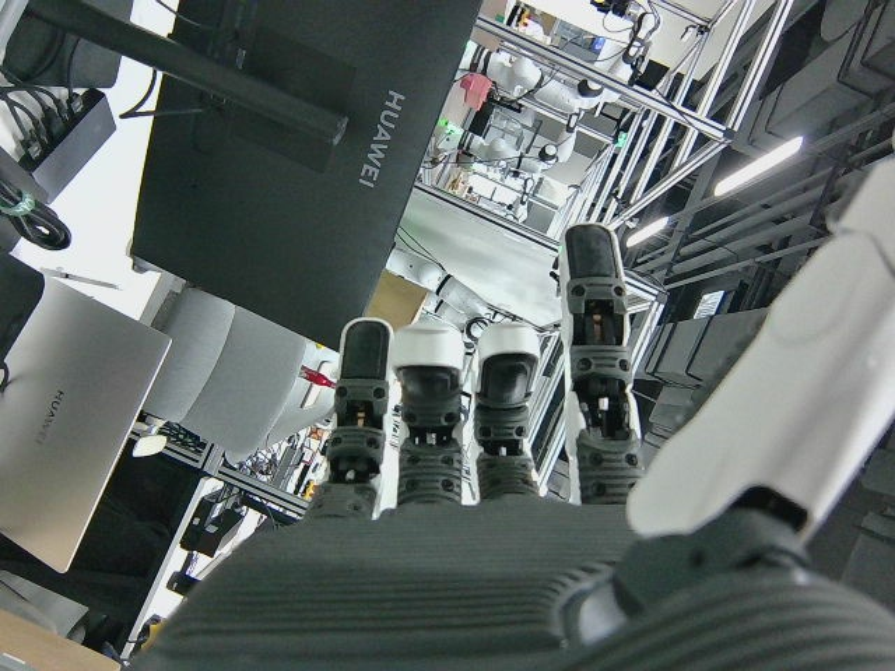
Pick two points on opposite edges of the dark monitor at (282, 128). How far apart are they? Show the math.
Real size: about 30.9 cm
Edge pixels: (162, 84), (414, 177)
Size in the image = sqrt((414 - 162)^2 + (177 - 84)^2) = 269 px
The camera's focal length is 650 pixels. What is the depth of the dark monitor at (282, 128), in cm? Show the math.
Distance = focal length * real size / size in the image = 650 * 30.9 / 269 = 74.7 cm
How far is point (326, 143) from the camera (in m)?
0.73
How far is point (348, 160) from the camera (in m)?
0.73
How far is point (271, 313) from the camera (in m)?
0.83
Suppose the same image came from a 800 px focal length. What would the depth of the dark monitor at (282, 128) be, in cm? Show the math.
Distance = focal length * real size / size in the image = 800 * 30.9 / 269 = 91.9 cm
